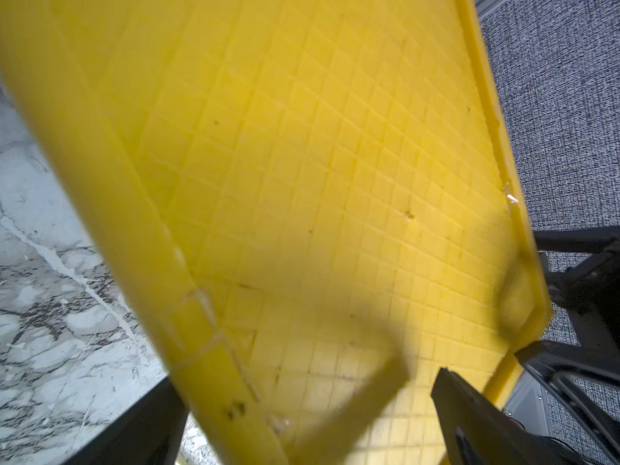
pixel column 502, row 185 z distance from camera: 145 mm
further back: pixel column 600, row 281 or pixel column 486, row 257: Pixel column 600, row 281
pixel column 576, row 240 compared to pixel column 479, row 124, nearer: Pixel column 479, row 124
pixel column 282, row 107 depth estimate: 73 mm
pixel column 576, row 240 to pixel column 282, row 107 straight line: 199 mm
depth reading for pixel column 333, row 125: 83 mm
